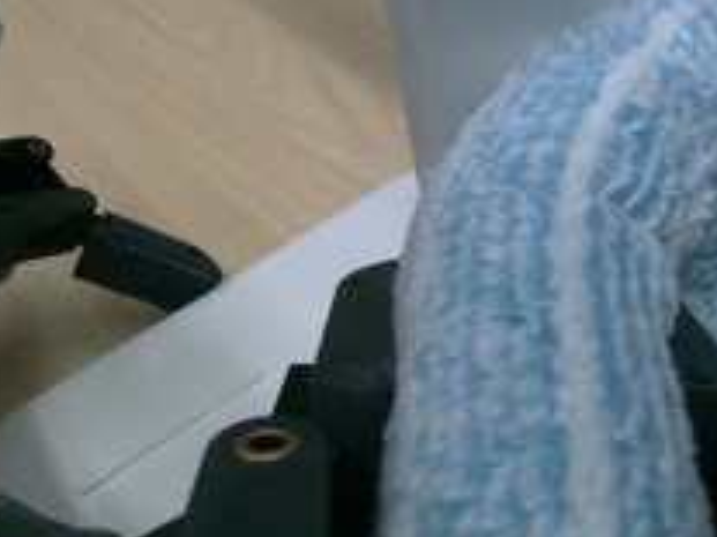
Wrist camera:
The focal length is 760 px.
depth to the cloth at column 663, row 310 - 7.9 centimetres.
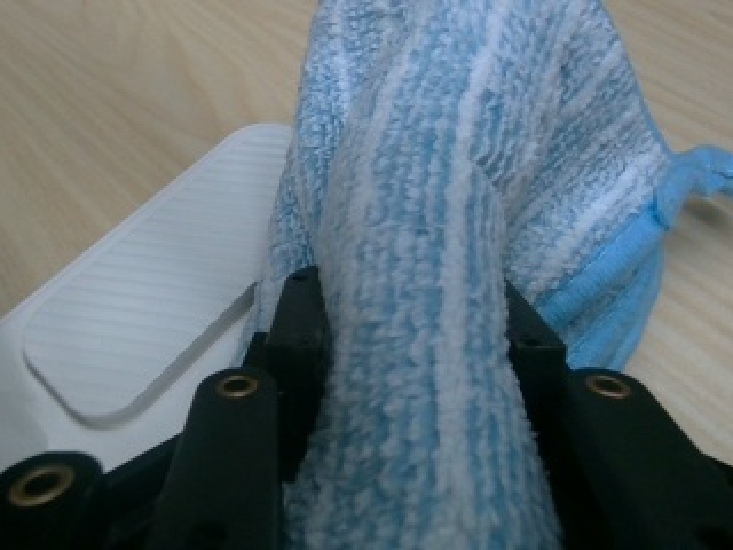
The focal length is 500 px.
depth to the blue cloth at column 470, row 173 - 7.6 centimetres.
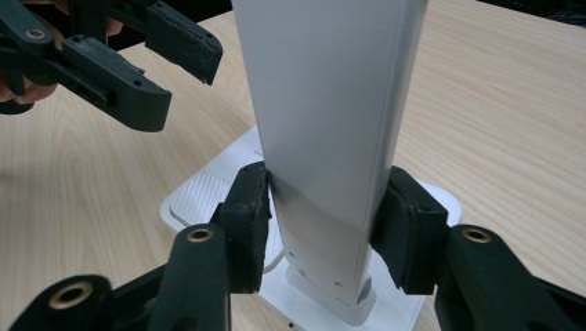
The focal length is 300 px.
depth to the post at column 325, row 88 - 5.8 centimetres.
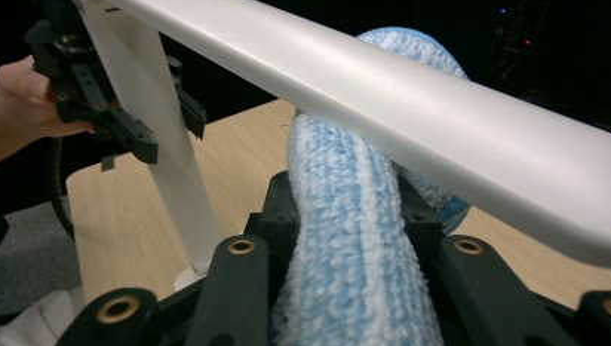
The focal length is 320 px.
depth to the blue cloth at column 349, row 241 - 6.8 centimetres.
